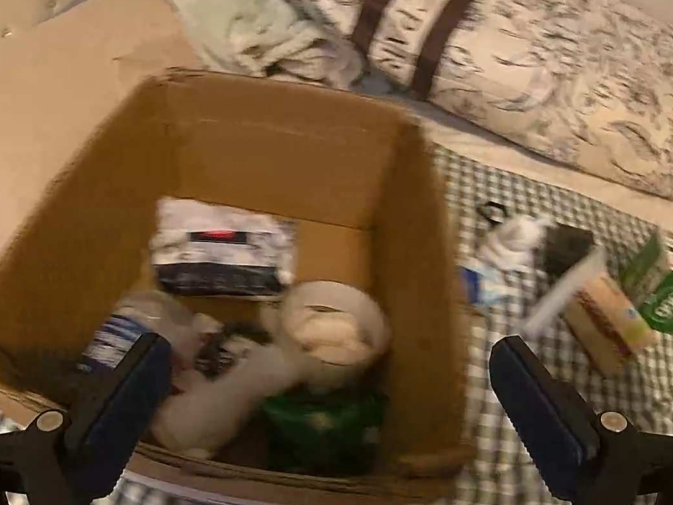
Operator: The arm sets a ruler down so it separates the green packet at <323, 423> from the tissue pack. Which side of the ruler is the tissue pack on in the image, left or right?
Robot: Left
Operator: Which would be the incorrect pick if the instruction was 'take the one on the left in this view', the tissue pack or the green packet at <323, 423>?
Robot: The green packet
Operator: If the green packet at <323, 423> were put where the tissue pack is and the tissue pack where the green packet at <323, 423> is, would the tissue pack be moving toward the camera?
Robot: Yes
